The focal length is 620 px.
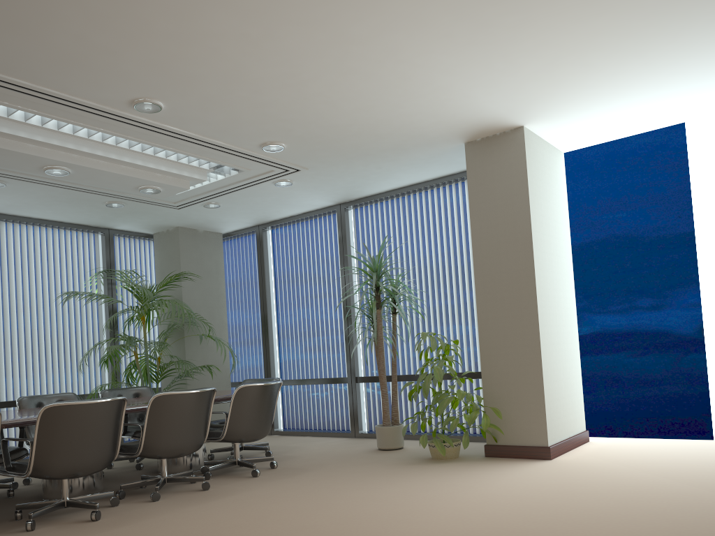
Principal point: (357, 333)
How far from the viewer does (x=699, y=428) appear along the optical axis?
28551mm

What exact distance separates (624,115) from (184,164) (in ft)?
13.6

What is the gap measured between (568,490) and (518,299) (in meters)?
1.98

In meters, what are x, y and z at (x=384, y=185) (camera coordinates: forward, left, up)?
(7.29, -0.32, 1.75)

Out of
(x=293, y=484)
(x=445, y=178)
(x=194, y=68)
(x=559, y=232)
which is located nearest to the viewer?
(x=194, y=68)

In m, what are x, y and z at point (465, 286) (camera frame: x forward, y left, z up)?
(7.11, -1.25, 0.54)

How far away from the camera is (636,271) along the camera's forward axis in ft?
97.3

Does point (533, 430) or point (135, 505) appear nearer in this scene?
point (135, 505)

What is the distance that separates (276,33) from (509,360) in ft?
11.3

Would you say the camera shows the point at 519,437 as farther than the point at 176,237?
No

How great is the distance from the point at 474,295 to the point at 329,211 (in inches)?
93.5

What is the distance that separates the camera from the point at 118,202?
7.25 m

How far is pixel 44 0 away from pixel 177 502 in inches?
135

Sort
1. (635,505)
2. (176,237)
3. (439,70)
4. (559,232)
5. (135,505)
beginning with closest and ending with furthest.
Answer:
(635,505) < (439,70) < (135,505) < (559,232) < (176,237)

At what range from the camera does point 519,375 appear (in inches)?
223

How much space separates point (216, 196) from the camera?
727 cm

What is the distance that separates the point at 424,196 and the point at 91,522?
5.01 metres

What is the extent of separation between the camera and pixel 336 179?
691cm

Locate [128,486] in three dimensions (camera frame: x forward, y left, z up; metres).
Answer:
(5.05, 1.88, -1.26)

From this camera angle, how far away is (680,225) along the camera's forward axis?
95.2ft

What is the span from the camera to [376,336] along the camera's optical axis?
6591mm

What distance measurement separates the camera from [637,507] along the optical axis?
3.75m

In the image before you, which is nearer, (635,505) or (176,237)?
(635,505)
